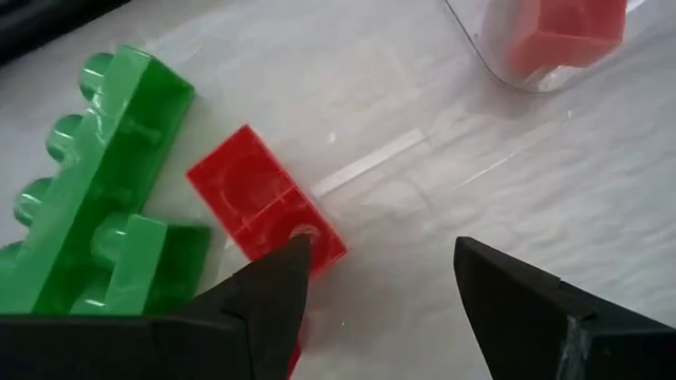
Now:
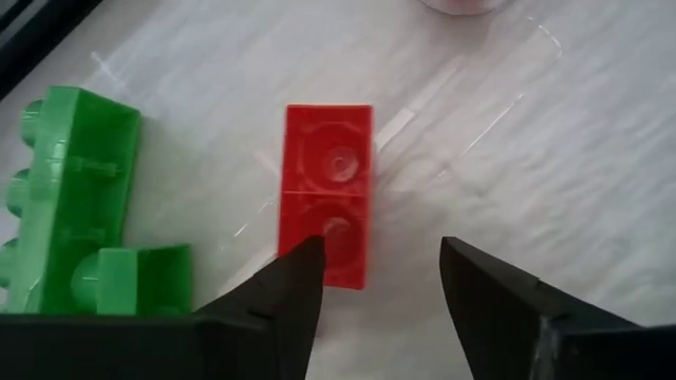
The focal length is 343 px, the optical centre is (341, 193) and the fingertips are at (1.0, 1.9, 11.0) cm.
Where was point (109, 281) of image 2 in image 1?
[132, 248]
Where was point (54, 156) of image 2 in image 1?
[110, 114]
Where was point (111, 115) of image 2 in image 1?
[168, 86]
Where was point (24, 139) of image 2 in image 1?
[82, 88]
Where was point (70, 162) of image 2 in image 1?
[123, 123]
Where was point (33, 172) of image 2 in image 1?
[85, 123]
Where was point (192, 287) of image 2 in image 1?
[202, 271]
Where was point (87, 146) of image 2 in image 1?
[139, 109]
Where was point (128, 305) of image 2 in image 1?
[146, 275]
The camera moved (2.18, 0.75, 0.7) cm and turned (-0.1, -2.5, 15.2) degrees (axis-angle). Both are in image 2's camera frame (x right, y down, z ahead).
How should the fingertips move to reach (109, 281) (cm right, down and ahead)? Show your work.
Match in image 1: (132, 248)
Lens distortion: small
Without the rotation = (132, 248) rotated by (0.1, 2.5, -15.2) degrees = (173, 296)
Shift in x = 173 - 109 = 64 px
Pixels from centre = 173 - 341 = -168 px
Depth = (focal length * move right - pixels from centre * move ahead) / shift = (343 * 2.18 - (-168) * 0.7) / 64 = (747.74 - (-117.6)) / 64 = 865.34 / 64 = 13.5 cm
Right of the camera = (x - centre x) * depth / focal length = (109 - 341) * 13.5 / 343 = -9.1 cm
Down from the camera = (y - centre y) * depth / focal length = (281 - 193) * 13.5 / 343 = 3.5 cm
From the fingertips = (right, down, depth) - fingertips = (-9.1, 3.5, 13.5) - (1.0, 1.9, 11.0) = (-10.1, 1.6, 2.5) cm
Between the fingers? no
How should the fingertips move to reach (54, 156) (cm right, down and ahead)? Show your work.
Match in image 1: (110, 114)
Lens distortion: small
Without the rotation = (110, 114) rotated by (0.1, 2.5, -15.2) degrees = (119, 175)
Shift in x = 119 - 54 = 65 px
Pixels from centre = 119 - 341 = -222 px
Depth = (focal length * move right - pixels from centre * move ahead) / shift = (343 * 2.18 - (-222) * 0.7) / 65 = (747.74 - (-155.4)) / 65 = 903.14 / 65 = 13.9 cm
Right of the camera: about -11.8 cm
Down from the camera: about -1.5 cm
From the fingertips = (right, down, depth) - fingertips = (-11.8, -1.5, 13.9) - (1.0, 1.9, 11.0) = (-12.8, -3.4, 2.9) cm
Between the fingers? no
